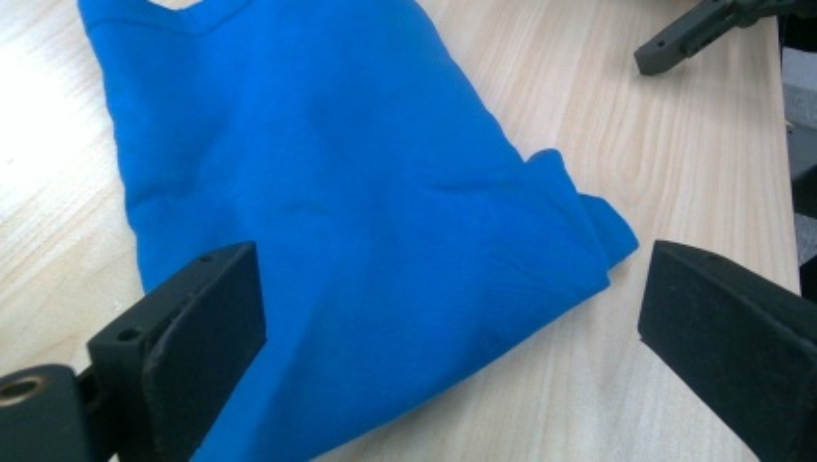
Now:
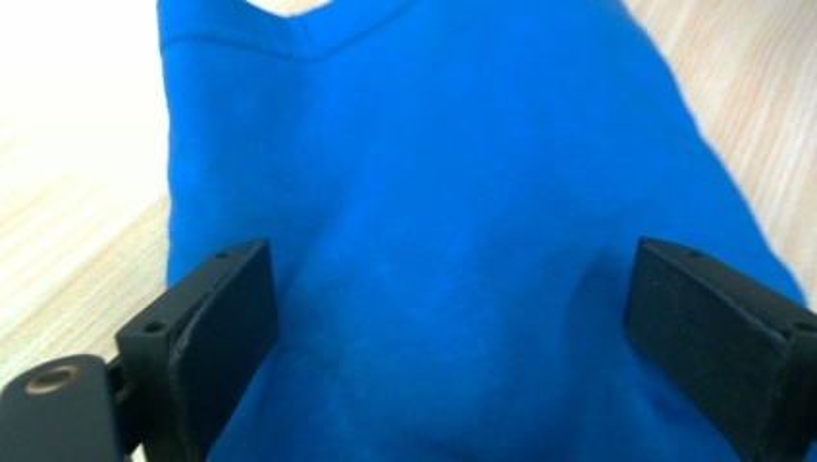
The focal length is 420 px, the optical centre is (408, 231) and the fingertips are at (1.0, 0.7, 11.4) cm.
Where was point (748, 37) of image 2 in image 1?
[487, 6]
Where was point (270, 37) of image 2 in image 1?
[166, 22]
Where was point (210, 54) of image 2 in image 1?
[126, 33]
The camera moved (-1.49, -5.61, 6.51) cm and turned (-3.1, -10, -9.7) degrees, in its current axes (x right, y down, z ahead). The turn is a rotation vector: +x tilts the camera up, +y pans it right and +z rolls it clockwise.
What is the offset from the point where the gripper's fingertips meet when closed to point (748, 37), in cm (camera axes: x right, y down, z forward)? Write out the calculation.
Same point in image 1: (487, 6)
Lens distortion: small
Without the rotation = (487, 6) rotated by (3.1, 10, 9.7) degrees = (613, -14)
Disparity in x = 613 - 748 = -135 px
Pixels from centre = 613 - 408 = 205 px
Depth = (focal length · move right - pixels from centre · move ahead) / disparity = (420 · (-1.49) - 205 · 6.51) / (-135) = (-625.8 - 1334.55) / (-135) = -1960.35 / (-135) = 14.5 cm
Right of the camera ≈ 11.9 cm
Down from the camera ≈ -6.8 cm
From the fingertips = (right, down, depth) - fingertips = (11.9, -6.8, 14.5) - (1.0, 0.7, 11.4) = (10.9, -7.5, 3.1) cm
Between the fingers? no
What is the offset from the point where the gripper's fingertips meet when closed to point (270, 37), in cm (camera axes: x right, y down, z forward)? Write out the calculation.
Same point in image 1: (166, 22)
Lens distortion: small
Without the rotation = (166, 22) rotated by (3.1, 10, 9.7) degrees = (287, -21)
Disparity in y = -21 - 37 = -58 px
Pixels from centre = -21 - 231 = -252 px
Depth = (focal length · move down - pixels from centre · move ahead) / disparity = (420 · (-5.61) - (-252) · 6.51) / (-58) = (-2356.2 - (-1640.52)) / (-58) = -715.68 / (-58) = 12.3 cm
Right of the camera = (x - centre x) · depth / focal length = (270 - 408) · 12.3 / 420 = -4.0 cm
Down from the camera = (y - centre y) · depth / focal length = (37 - 231) · 12.3 / 420 = -5.7 cm
From the fingertips = (right, down, depth) - fingertips = (-4.0, -5.7, 12.3) - (1.0, 0.7, 11.4) = (-5.0, -6.4, 0.9) cm
Between the fingers? no
